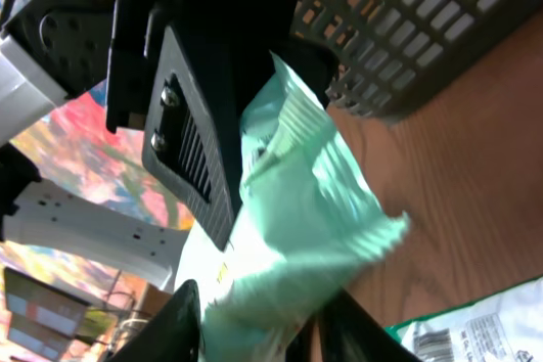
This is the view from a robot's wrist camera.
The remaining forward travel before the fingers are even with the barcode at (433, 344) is 11.3 cm.
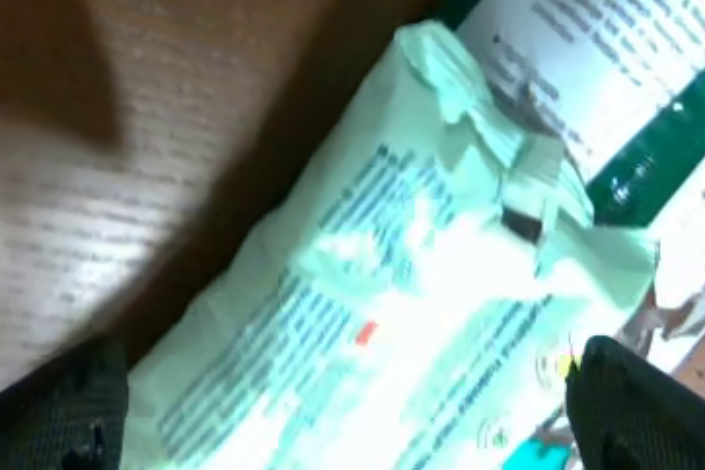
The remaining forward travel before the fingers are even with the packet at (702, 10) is 6.0 cm.
